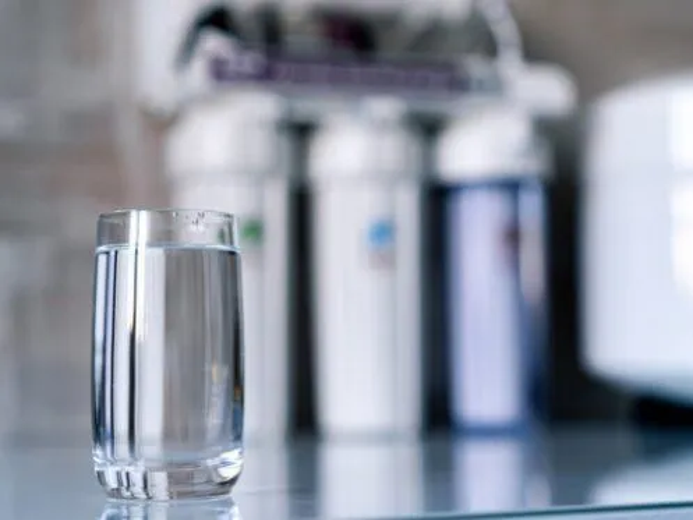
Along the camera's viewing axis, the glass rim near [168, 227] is 0.737 m out.
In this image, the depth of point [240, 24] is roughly 1.051 m.
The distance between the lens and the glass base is 0.721 m.
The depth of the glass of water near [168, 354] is 0.749 m.
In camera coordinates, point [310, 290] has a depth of 1.054 m.
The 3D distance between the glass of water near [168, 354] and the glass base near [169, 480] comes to 0.059 m.
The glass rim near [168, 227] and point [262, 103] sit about 0.268 m from each other.
